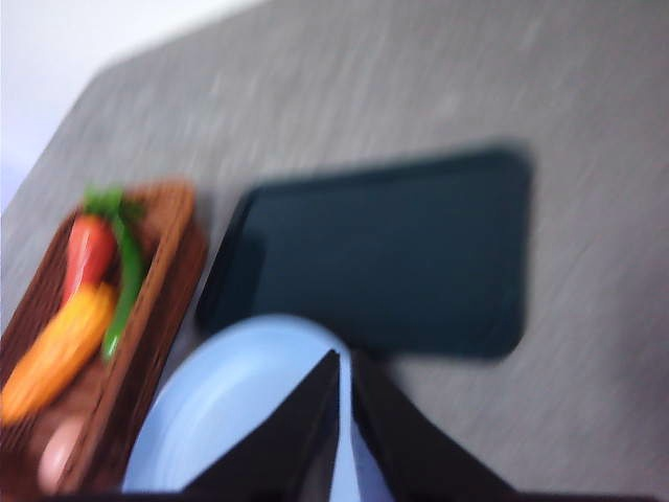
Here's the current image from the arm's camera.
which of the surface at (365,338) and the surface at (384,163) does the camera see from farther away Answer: The surface at (384,163)
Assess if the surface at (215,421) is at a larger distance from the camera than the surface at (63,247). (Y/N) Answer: N
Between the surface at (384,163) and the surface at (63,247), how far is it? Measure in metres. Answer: About 0.356 m
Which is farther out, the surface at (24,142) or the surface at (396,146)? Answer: The surface at (24,142)
